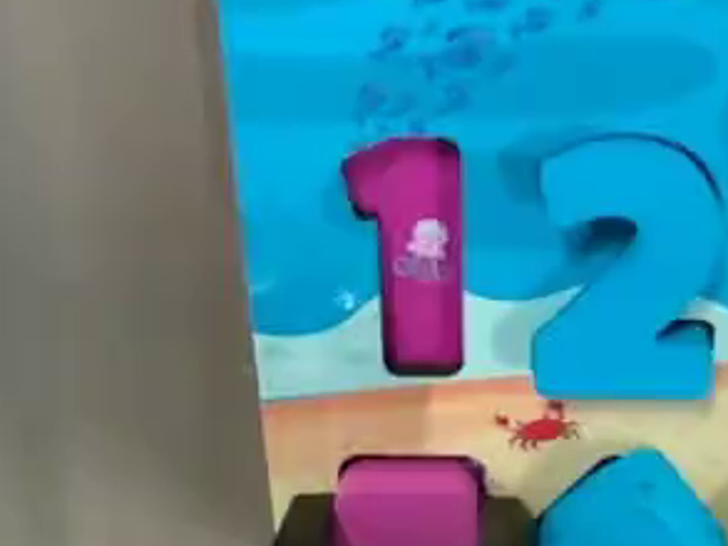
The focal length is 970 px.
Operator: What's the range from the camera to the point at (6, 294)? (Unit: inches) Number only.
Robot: 6.3
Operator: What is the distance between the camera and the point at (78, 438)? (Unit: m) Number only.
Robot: 0.169
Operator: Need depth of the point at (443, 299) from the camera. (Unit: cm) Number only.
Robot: 14.4
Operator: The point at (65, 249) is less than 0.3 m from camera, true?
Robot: yes
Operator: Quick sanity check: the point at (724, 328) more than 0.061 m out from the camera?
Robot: yes
